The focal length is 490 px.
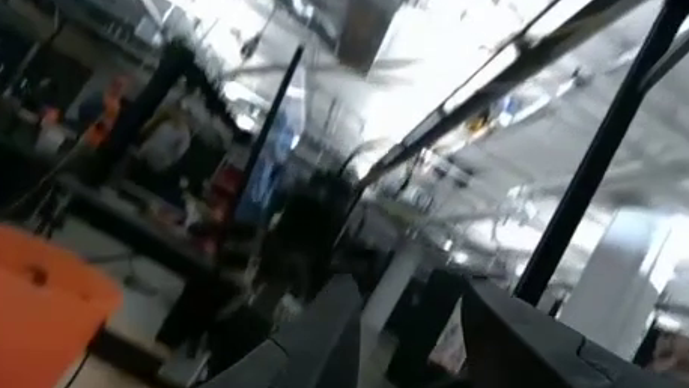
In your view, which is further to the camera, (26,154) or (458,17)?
(26,154)

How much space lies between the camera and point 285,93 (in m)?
1.156

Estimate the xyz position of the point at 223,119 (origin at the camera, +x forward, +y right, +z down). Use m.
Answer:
(1.382, -0.335, -0.206)

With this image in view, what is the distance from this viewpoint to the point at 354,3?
13.165 feet

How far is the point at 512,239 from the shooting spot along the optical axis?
5.202m

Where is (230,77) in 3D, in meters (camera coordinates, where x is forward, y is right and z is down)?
(1.367, -0.310, -0.319)

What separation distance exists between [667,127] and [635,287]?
120.3 centimetres

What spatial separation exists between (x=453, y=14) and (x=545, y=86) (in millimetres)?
893

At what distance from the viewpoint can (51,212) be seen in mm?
1104

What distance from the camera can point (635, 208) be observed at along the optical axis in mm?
3998

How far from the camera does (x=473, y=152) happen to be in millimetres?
5275

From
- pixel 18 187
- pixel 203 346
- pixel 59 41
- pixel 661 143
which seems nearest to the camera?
pixel 203 346

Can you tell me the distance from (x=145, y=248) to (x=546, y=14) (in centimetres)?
289.9

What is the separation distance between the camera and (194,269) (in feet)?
3.460

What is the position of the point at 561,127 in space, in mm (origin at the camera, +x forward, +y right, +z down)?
(3934, 1789, -550)

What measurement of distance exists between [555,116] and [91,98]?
4.334 meters

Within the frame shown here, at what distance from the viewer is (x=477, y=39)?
140.57 inches

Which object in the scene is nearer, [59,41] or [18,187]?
[18,187]

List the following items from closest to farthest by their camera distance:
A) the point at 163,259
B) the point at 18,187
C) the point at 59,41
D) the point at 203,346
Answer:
1. the point at 203,346
2. the point at 163,259
3. the point at 18,187
4. the point at 59,41

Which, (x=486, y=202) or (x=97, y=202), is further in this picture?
(x=486, y=202)

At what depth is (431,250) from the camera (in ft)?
17.976

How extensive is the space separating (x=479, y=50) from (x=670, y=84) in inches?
51.23

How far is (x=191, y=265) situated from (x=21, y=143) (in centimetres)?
415.0
